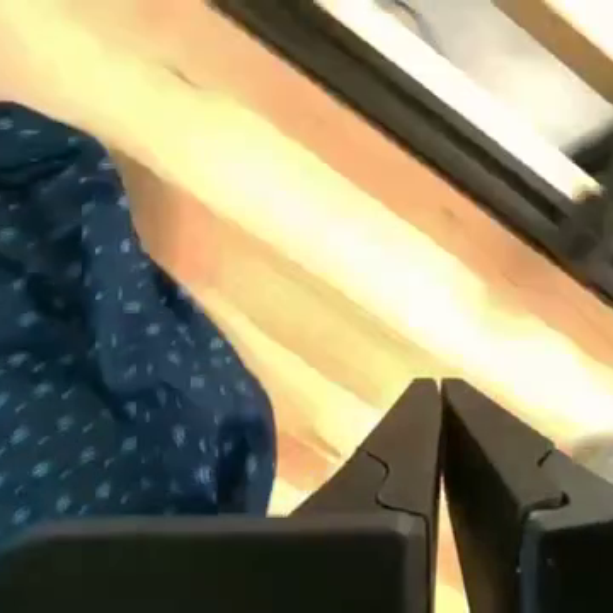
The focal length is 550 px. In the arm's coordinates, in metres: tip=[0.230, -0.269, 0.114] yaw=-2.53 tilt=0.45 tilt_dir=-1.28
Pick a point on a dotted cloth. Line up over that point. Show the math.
Dotted cloth: at (50, 397)
Going straight down, the gripper lands at: (372, 374)
Error right in the image ≈ -0.121 m
Error up in the image ≈ -0.008 m
Image right, in the arm's axes = (cos(yaw), sin(yaw)) = (cos(-2.53), sin(-2.53)) = (-0.819, -0.574)
Image up, in the arm's axes = (-sin(yaw), cos(yaw)) = (0.574, -0.819)
Move = error right * image right + error up * image up = -0.121 * (-0.819, -0.574) + (-0.008) * (0.574, -0.819) = (0.095, 0.076) m
Goal = tip + move = (0.230, -0.269) + (0.095, 0.076) = (0.325, -0.193) m
Length of the move = sqrt(0.095^2 + 0.076^2) = 0.122 m
Lined up before the move (within 0.02 m)? 0.122 >= 0.02, so no
